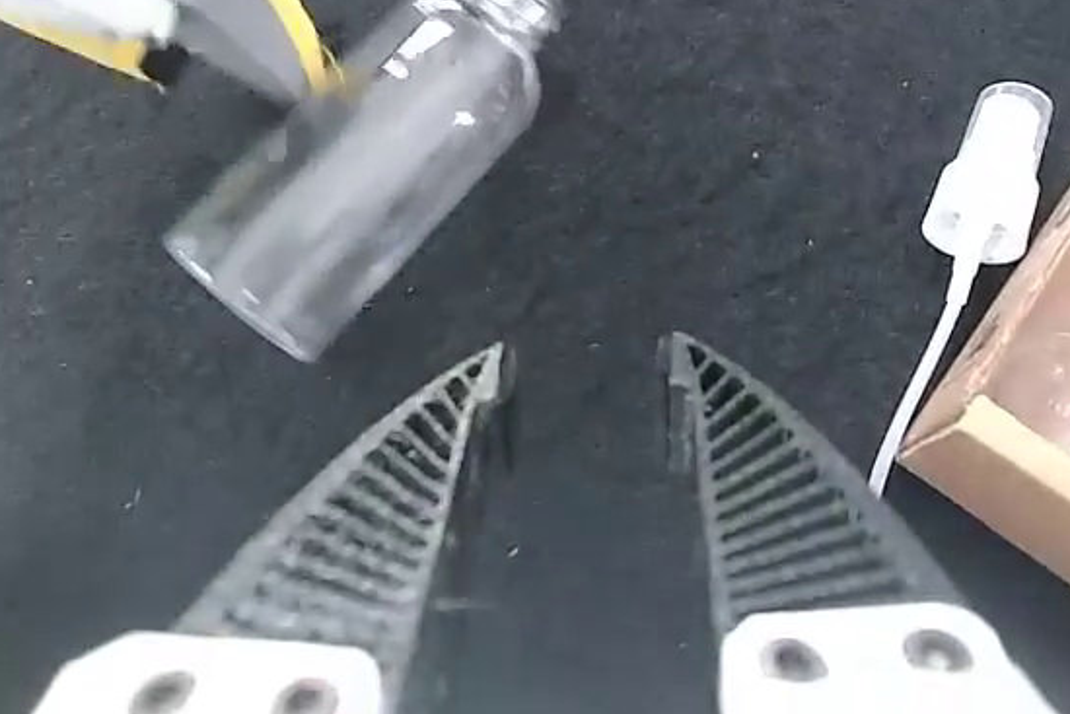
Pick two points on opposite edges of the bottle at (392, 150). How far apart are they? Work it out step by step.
Real size ≈ 3.8 cm
Opposite edges: (333, 93), (452, 208)
Size in pixels = √((452 − 333)² + (208 − 93)²) = 165 px
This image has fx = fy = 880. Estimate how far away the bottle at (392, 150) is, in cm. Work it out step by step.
Depth = focal length × real size / size in pixels = 880 × 3.8 / 165 = 20.3 cm
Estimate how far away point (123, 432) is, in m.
0.216
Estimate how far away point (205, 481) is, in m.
0.210
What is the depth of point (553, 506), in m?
0.202
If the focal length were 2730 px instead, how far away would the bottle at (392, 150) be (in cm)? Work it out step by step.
Depth = focal length × real size / size in pixels = 2730 × 3.8 / 165 = 62.9 cm
